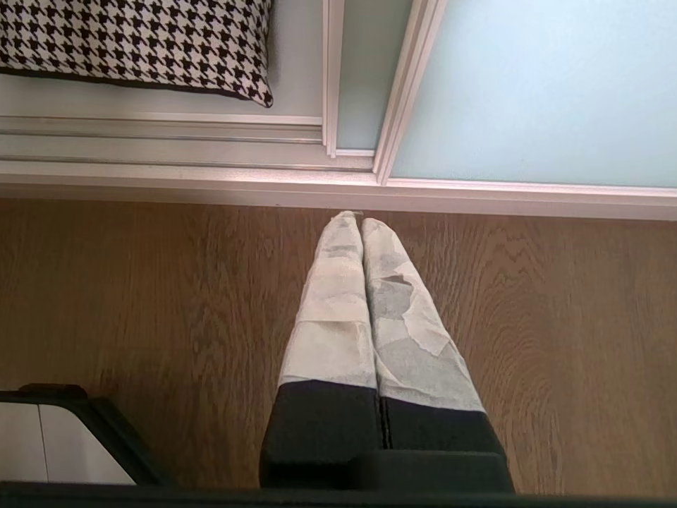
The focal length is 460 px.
Operator: The spot at <27, 51> or the spot at <540, 257>: which one is nearer the camera?
Robot: the spot at <27, 51>
Operator: The spot at <550, 60> or the spot at <58, 231>: which one is nearer the camera?
Robot: the spot at <550, 60>
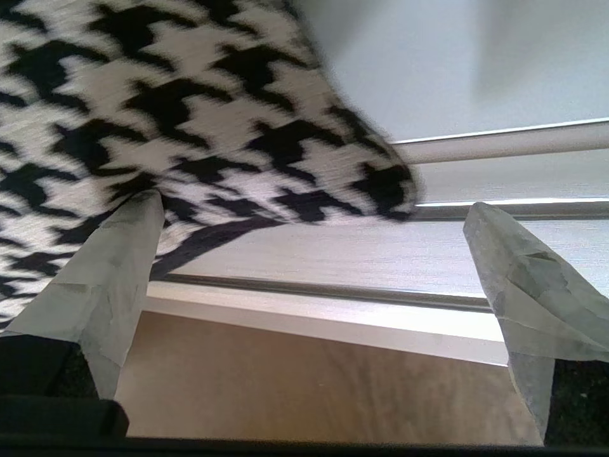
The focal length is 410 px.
Operator: The spot at <443, 199> or the spot at <519, 31>: which one is nearer the camera?
Robot: the spot at <519, 31>
Operator: The spot at <224, 382> or the spot at <468, 183>: which one is nearer the camera?
Robot: the spot at <468, 183>
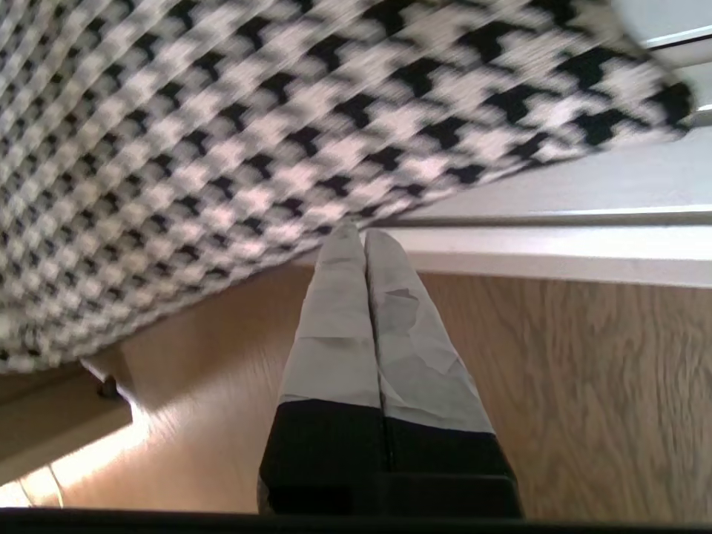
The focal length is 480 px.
Operator: The spot at <490, 207> or the spot at <232, 307>: which one is nearer the camera?
Robot: the spot at <490, 207>
Operator: The spot at <670, 211> or the spot at <549, 270>: which one is nearer the camera?
Robot: the spot at <670, 211>
